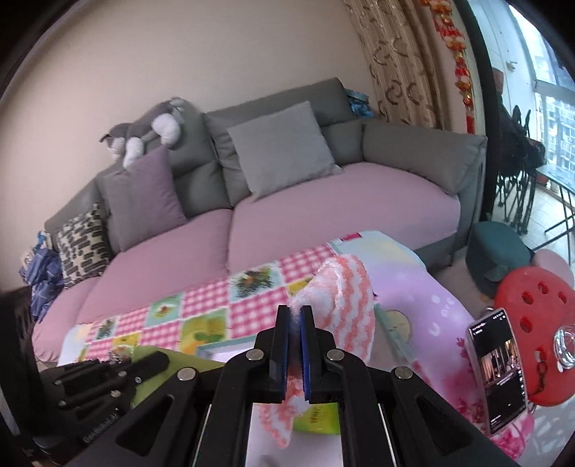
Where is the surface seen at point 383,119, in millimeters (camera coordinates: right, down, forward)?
(664, -969, 1279)

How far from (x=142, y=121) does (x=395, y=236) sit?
133.5 centimetres

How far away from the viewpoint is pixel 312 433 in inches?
7.94

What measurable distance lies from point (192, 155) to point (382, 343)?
110.4cm

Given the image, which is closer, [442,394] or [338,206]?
[442,394]

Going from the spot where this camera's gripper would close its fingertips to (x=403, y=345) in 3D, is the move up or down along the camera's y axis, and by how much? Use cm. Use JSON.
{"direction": "down", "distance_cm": 9.1}

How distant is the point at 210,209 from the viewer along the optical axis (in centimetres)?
99.1

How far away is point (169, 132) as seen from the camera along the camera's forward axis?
84.3 centimetres

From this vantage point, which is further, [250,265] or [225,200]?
[225,200]

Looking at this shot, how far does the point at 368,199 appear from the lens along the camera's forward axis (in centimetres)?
65.4

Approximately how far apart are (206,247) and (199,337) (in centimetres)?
38.7

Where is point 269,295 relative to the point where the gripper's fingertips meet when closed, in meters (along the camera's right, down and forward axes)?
(-0.044, 0.044, 0.298)

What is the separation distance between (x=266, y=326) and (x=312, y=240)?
0.872ft

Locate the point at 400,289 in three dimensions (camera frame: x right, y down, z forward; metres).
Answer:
(0.187, 0.061, 0.343)

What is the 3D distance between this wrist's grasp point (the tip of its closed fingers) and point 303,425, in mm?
171

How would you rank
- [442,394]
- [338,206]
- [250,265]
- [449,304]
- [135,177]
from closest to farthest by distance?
1. [442,394]
2. [449,304]
3. [250,265]
4. [338,206]
5. [135,177]

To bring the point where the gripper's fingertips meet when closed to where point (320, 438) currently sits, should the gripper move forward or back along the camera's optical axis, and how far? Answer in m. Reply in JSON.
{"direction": "forward", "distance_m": 0.065}

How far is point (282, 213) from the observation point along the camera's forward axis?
0.719 m

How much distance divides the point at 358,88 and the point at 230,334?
5.279 ft

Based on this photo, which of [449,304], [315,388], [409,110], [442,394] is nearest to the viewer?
[315,388]

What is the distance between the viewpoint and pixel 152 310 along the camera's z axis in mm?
471

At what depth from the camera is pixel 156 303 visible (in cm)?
48.9

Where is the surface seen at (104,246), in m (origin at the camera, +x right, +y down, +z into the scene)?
(-1.024, -0.041, 0.885)

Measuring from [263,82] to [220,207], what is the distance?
33.15 inches

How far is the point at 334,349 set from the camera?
8.2 cm

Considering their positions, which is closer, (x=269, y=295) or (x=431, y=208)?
(x=269, y=295)

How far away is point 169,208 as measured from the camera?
0.836m
